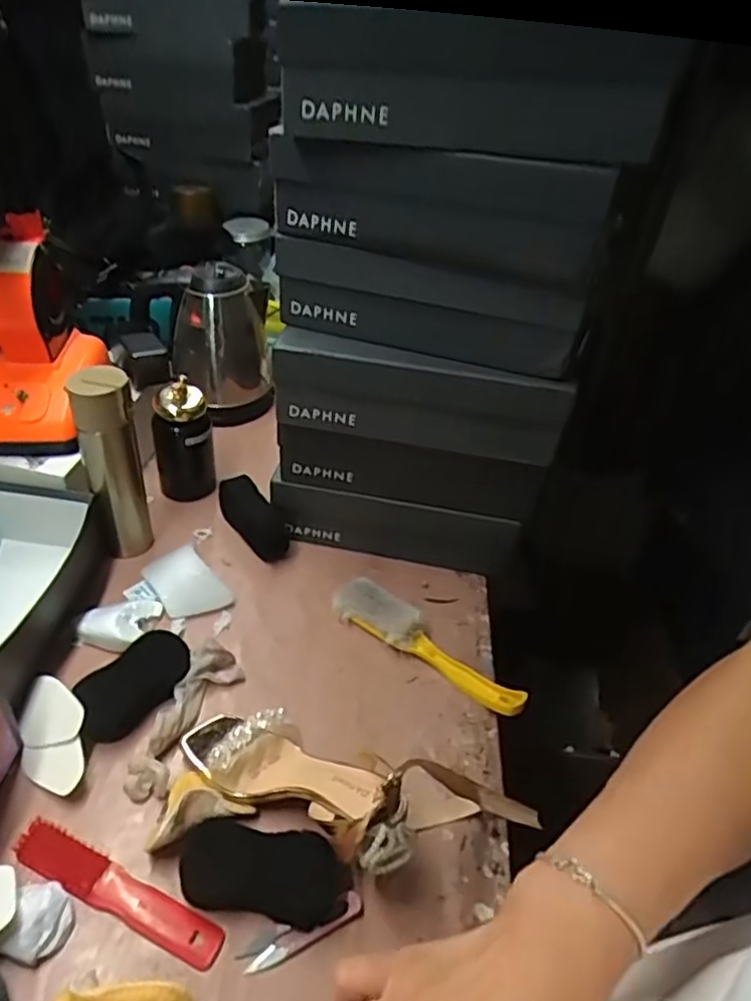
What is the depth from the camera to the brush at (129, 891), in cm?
55.8
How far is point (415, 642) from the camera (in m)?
0.735
